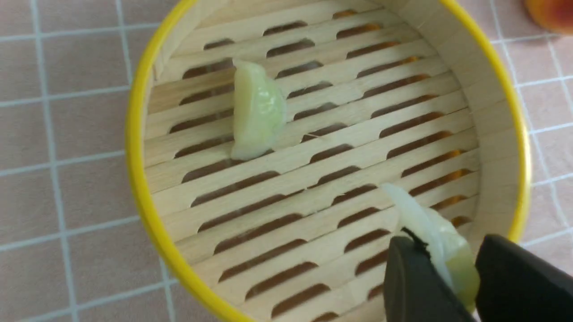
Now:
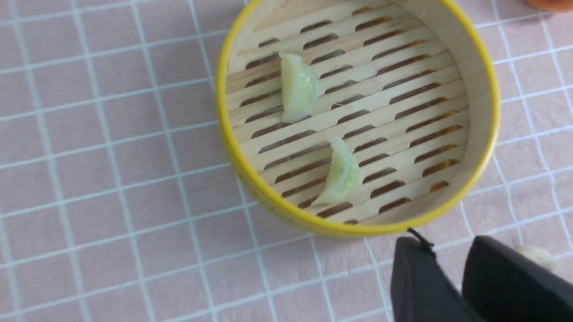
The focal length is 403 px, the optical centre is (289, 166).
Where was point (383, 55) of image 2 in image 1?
[372, 72]
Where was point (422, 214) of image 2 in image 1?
hidden
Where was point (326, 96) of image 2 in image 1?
[296, 123]
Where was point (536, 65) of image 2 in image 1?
[544, 95]
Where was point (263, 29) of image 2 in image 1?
[213, 26]
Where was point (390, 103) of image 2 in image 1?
[380, 136]
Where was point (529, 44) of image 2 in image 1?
[536, 69]
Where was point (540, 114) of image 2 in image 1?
[548, 155]
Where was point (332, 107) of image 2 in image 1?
[303, 139]
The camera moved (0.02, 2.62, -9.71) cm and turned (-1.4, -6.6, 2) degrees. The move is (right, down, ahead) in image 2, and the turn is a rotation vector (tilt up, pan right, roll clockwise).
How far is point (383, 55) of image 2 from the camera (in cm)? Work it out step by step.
Match in image 1: (372, 72)
Lens distortion: small
Without the rotation = (372, 72) rotated by (1.4, 6.6, -2) degrees = (419, 55)
Parallax in x = 419 - 383 = 36 px
Pixels from centre = 419 - 289 = 130 px
Depth = (focal length * move right - pixels from centre * move ahead) / parallax = (403 * 0.02 - 130 * (-9.71)) / 36 = (8.06 - (-1262.3)) / 36 = 1270.36 / 36 = 35.3 cm
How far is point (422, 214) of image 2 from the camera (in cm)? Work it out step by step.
Match in image 1: hidden, so can't triangulate
Depth ~ 30.4 cm
